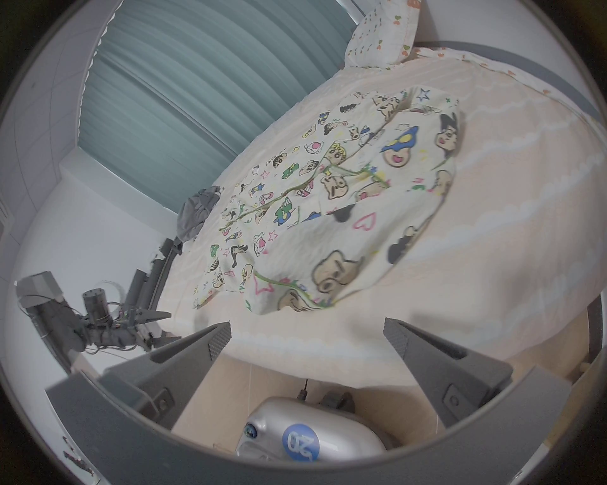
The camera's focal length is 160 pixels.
Prompt: need distance the surface at [285, 161] to the surface at [240, 119]
[centimetres]
Response: Approximately 147.5 cm

Prompt: Would you say the surface at [410, 216] is behind the surface at [285, 161], depth-wise, from the camera's view?
Response: No

Prompt: How far is the surface at [326, 148] from me, looking through this camera, in centimetres?
Response: Approximately 29.5 cm

